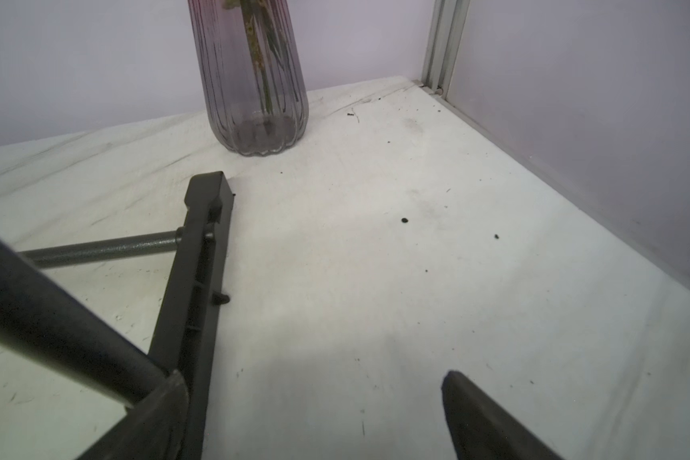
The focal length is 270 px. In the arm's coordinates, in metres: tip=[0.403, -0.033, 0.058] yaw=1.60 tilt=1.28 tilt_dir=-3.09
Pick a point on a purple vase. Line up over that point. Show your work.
Purple vase: pixel (252, 83)
Spot straight below the gripper: (319, 422)
Gap right in the picture ~ -0.053 m
Gap up in the picture ~ 0.222 m
Picture right, in the arm's axes = (cos(yaw), sin(yaw)) = (cos(1.60), sin(1.60)) = (-0.029, 1.000)
Picture up, in the arm's axes = (-sin(yaw), cos(yaw)) = (-1.000, -0.029)
Move = gap right * picture right + gap up * picture up = -0.053 * (-0.029, 1.000) + 0.222 * (-1.000, -0.029) = (-0.220, -0.059) m
New position = tip + move = (0.403, -0.033) + (-0.220, -0.059) = (0.183, -0.092) m
Distance to move = sqrt((-0.220)**2 + (-0.059)**2) = 0.228 m
Already lined up (within 0.02 m)? 0.228 >= 0.02, so no
